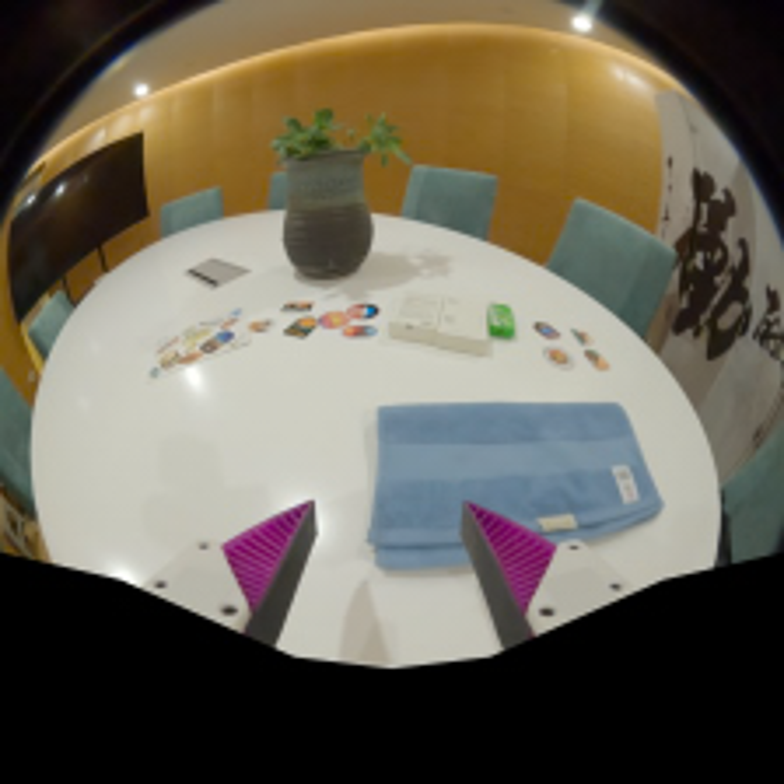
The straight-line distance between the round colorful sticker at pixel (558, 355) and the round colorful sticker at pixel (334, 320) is 15.1 inches.
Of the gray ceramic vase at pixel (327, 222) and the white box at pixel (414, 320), the gray ceramic vase is taller.
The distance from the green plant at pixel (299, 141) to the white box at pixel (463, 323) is 17.8 inches.
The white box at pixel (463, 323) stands 1.2 inches high.
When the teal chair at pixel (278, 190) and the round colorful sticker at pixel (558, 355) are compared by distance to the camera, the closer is the round colorful sticker.
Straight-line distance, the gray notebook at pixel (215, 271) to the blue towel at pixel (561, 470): 36.3 inches.
